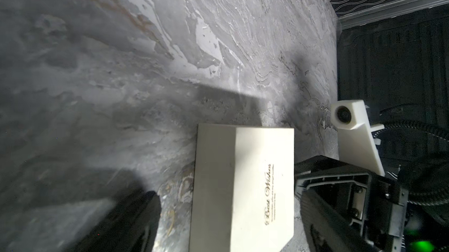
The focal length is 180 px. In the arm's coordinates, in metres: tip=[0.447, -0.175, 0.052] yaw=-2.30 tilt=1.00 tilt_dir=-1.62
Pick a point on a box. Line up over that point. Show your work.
Box: pixel (242, 192)
Where the gripper would land: (187, 184)
Gap right in the picture ~ 0.016 m
Gap up in the picture ~ -0.002 m
Picture right, in the arm's axes = (cos(yaw), sin(yaw)) = (cos(-2.30), sin(-2.30)) = (-0.666, -0.746)
Picture up, in the arm's axes = (-sin(yaw), cos(yaw)) = (0.746, -0.666)
Move = gap right * picture right + gap up * picture up = 0.016 * (-0.666, -0.746) + (-0.002) * (0.746, -0.666) = (-0.012, -0.011) m
New position = tip + move = (0.447, -0.175) + (-0.012, -0.011) = (0.435, -0.186) m
Length of the move = sqrt((-0.012)**2 + (-0.011)**2) = 0.016 m
Lined up before moving (within 0.02 m)? 0.016 < 0.02, so yes
